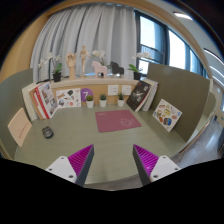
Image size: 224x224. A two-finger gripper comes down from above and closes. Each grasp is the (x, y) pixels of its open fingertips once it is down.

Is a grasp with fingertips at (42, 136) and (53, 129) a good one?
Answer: Yes

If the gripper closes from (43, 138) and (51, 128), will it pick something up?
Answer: Yes

